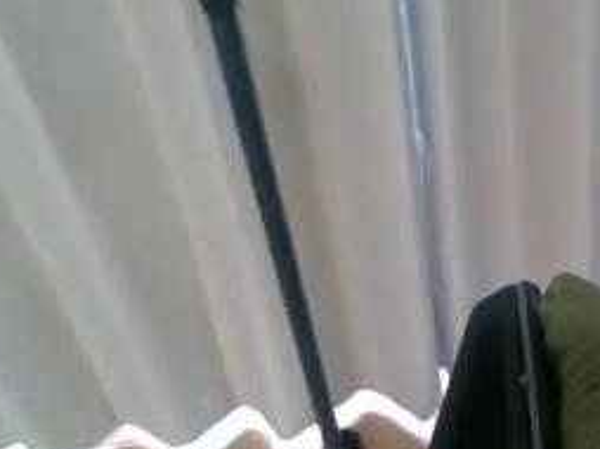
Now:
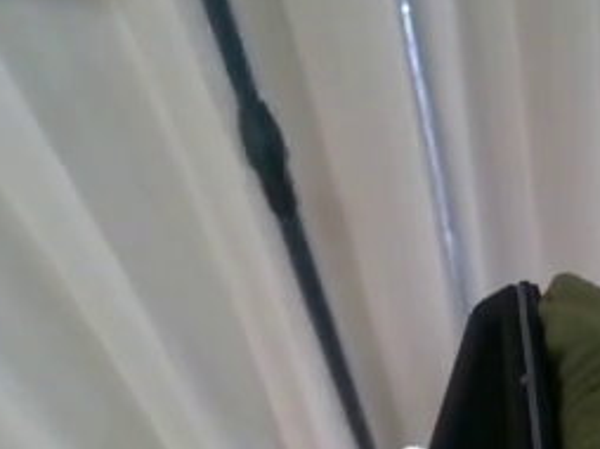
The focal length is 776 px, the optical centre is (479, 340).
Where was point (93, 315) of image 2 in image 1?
[18, 197]
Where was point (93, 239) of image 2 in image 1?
[17, 94]
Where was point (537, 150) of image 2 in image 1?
[518, 43]
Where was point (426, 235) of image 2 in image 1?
[392, 127]
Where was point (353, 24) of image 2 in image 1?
out of view
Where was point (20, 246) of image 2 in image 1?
out of view
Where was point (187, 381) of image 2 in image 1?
[121, 284]
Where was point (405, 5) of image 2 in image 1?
out of view
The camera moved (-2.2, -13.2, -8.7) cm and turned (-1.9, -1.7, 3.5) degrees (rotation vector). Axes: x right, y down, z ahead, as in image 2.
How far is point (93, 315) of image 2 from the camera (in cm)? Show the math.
Match in image 1: (18, 197)
Lens distortion: small
With the camera's turn undone = (18, 197) rotated by (1.9, 1.7, -3.5) degrees = (37, 200)
Disparity in y = 200 - 315 = -115 px
Pixels from centre = 200 - 340 = -140 px
Depth = (focal length * move down - pixels from centre * move ahead) / disparity = (776 * (-13.2) - (-140) * (-8.7)) / (-115) = (-10243.2 - 1218) / (-115) = -11461.2 / (-115) = 99.7 cm
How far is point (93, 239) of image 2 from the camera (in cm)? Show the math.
Match in image 1: (17, 94)
Lens distortion: small
With the camera's turn undone = (17, 94) rotated by (1.9, 1.7, -3.5) degrees = (28, 98)
Disparity in y = 98 - 239 = -141 px
Pixels from centre = 98 - 340 = -242 px
Depth = (focal length * move down - pixels from centre * move ahead) / disparity = (776 * (-13.2) - (-242) * (-8.7)) / (-141) = (-10243.2 - 2105.4) / (-141) = -12348.6 / (-141) = 87.6 cm
